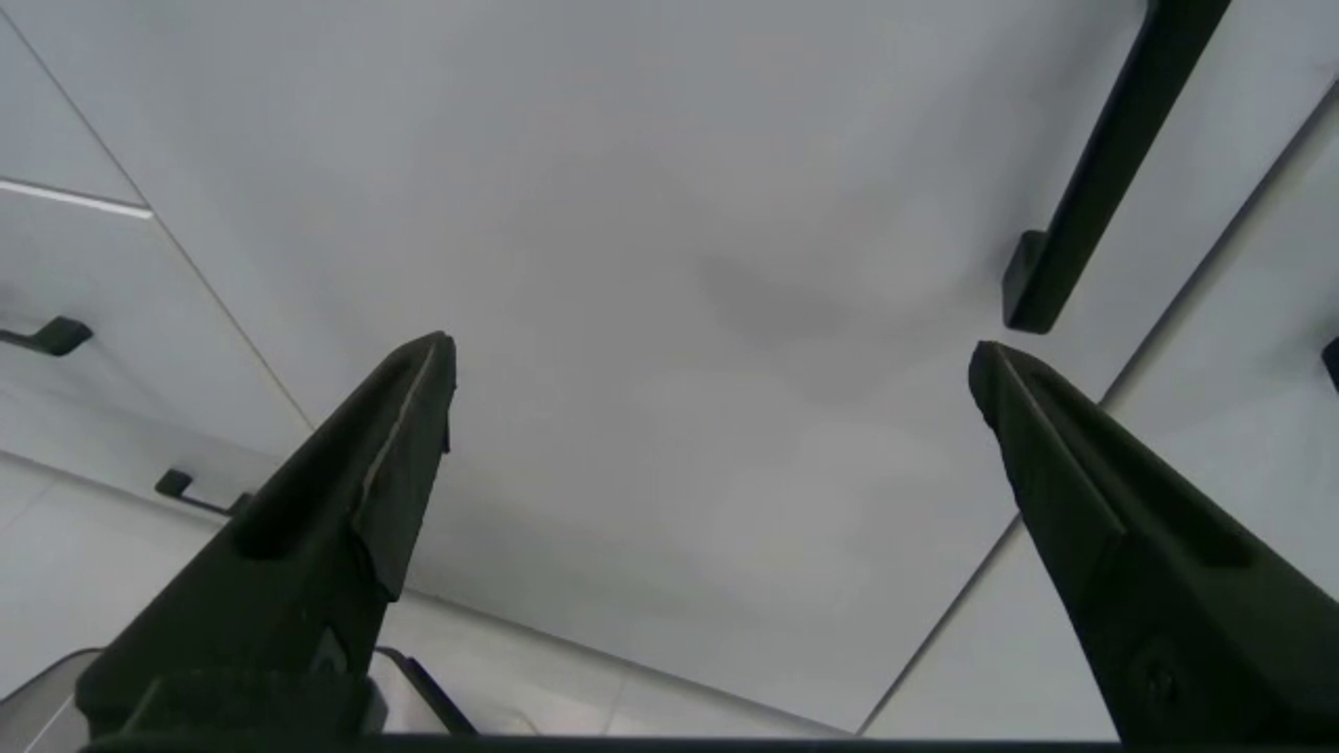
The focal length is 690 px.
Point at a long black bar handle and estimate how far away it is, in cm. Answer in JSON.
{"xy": [1107, 155], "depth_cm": 14.7}
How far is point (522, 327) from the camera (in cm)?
30.5
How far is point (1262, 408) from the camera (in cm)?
20.1
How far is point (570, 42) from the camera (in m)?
0.200
